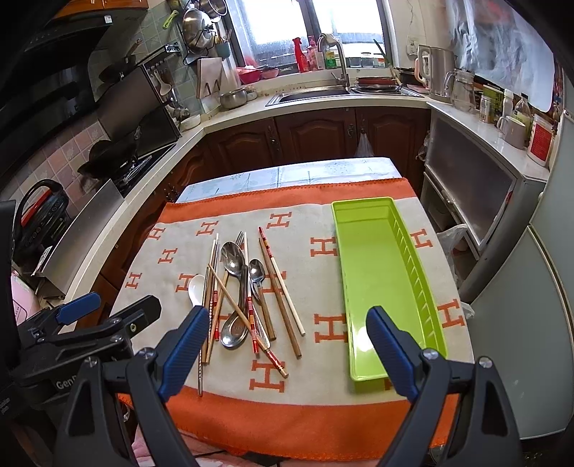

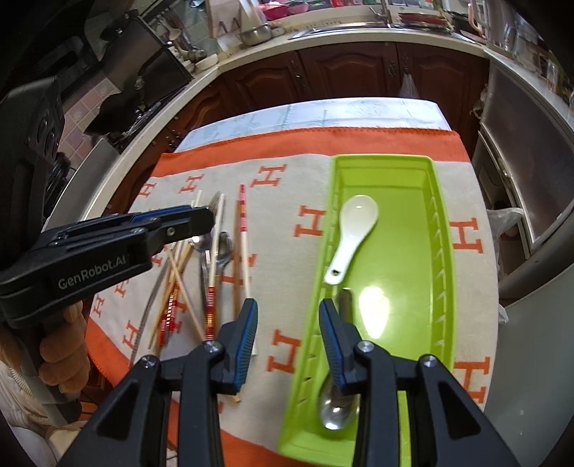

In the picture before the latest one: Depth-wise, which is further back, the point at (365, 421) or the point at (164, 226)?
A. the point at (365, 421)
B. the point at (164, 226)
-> B
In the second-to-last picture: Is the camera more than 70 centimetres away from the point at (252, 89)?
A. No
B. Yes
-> B
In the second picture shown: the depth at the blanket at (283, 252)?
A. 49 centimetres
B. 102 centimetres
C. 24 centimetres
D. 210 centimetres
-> C
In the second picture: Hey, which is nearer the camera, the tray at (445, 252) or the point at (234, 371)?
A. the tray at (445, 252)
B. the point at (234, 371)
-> B
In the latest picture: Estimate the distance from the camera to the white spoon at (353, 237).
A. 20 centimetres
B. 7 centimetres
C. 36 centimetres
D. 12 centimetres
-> A
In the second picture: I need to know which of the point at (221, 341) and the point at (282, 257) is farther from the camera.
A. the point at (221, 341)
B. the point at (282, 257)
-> B
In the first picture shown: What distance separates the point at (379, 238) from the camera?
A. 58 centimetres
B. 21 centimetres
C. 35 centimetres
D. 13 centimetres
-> C
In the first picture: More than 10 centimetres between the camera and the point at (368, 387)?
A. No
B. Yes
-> B
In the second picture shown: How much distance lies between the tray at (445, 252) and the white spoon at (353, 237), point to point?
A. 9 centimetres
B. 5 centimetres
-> A
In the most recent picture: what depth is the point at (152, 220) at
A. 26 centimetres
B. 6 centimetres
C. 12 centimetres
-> C
